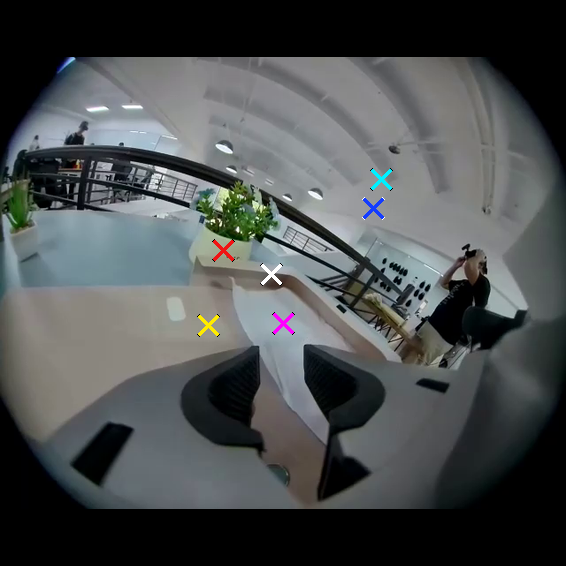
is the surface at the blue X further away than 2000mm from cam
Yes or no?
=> Yes.
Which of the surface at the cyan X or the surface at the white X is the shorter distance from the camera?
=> The surface at the white X, I think.
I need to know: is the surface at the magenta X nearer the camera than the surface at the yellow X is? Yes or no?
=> No.
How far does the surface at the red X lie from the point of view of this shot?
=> Depth: 225mm.
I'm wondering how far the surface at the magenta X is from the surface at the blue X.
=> Around 4654mm, point to point.
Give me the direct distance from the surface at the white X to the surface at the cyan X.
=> The distance is about 5058mm.
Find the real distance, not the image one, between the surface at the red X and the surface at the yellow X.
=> It comes to 137mm.
